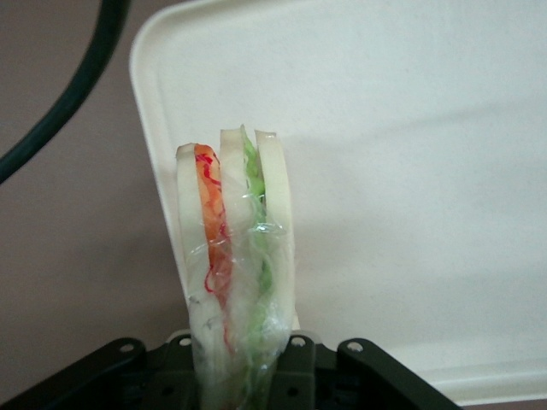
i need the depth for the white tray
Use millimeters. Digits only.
194
